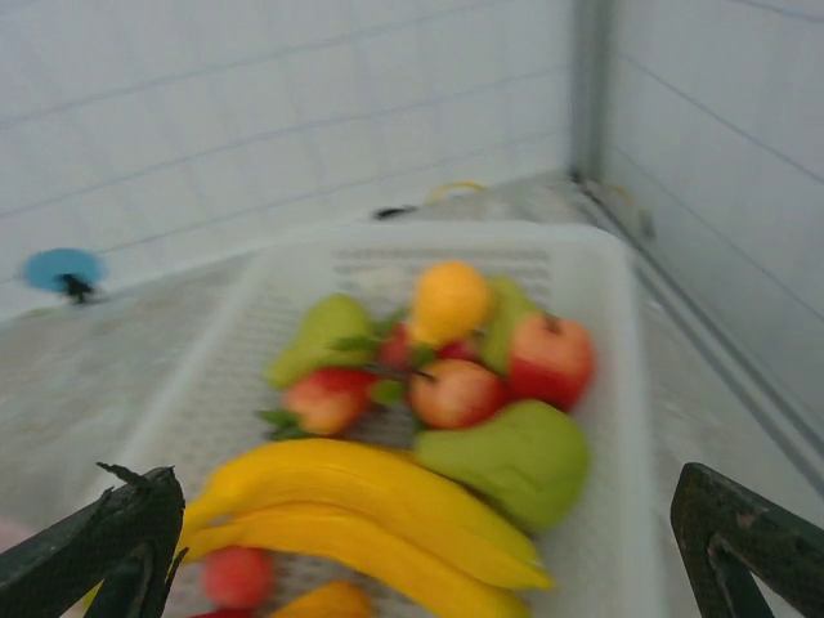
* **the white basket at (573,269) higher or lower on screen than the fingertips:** higher
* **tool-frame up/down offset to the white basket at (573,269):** down 5.0 cm
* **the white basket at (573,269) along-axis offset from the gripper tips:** 24.5 cm
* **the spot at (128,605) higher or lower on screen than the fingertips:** lower
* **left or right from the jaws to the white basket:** right
